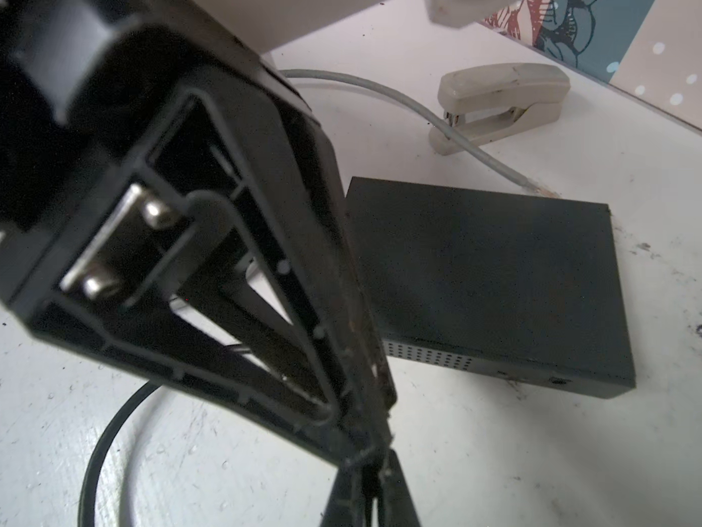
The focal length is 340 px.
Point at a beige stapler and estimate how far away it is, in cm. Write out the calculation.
Position in the image: (504, 99)
Endpoints: (497, 64), (513, 133)
Apparent size = √((513 − 497)² + (133 − 64)²) = 71 px
Real size ≈ 5.0 cm
Depth = focal length × real size / apparent size = 340 × 5.0 / 71 = 23.9 cm
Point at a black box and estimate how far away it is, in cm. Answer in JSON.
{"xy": [490, 278], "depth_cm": 18.5}
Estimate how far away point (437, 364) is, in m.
0.188
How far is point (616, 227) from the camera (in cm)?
22.4
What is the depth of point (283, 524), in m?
0.159
